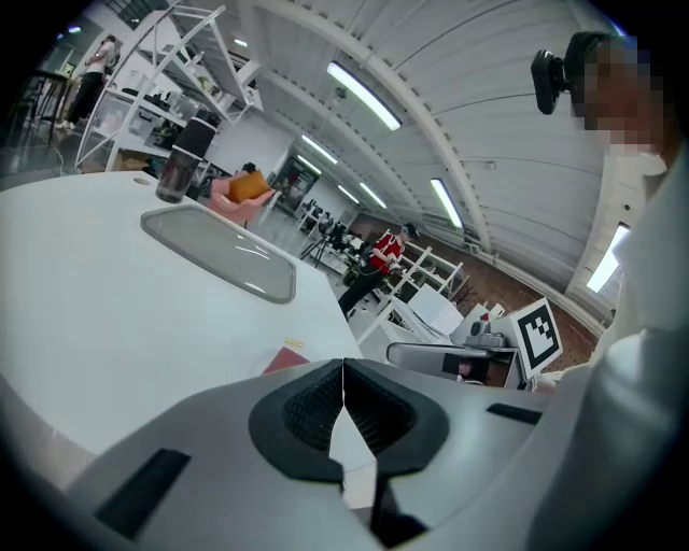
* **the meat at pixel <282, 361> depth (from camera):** 0.2 m
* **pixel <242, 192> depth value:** 1.9 m
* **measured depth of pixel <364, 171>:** 4.4 m
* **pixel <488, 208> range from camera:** 2.2 m
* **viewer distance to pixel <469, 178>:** 2.0 m
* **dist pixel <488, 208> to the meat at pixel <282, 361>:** 3.5 m
